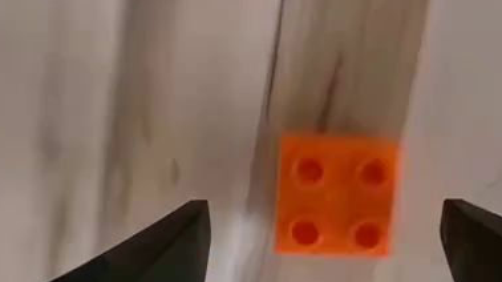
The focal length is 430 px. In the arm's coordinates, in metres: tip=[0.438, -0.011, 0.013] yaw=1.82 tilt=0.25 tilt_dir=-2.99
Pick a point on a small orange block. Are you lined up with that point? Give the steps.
Small orange block: pixel (336, 169)
Where the gripper would land: (329, 211)
Offset right in the picture ≈ 0.002 m
Offset up in the picture ≈ 0.011 m
Picture right, in the arm's axes = (cos(yaw), sin(yaw)) = (cos(1.82), sin(1.82)) = (-0.247, 0.969)
Picture up, in the arm's axes = (-sin(yaw), cos(yaw)) = (-0.969, -0.247)
Move = offset right · picture right + offset up · picture up = 0.002 · (-0.247, 0.969) + 0.011 · (-0.969, -0.247) = (-0.011, -0.001) m
Target = tip + move = (0.438, -0.011) + (-0.011, -0.001) = (0.427, -0.012) m
Length of the move = √((-0.011)² + (-0.001)²) = 0.011 m
Lined up (within 0.02 m)? 0.011 < 0.02, so yes
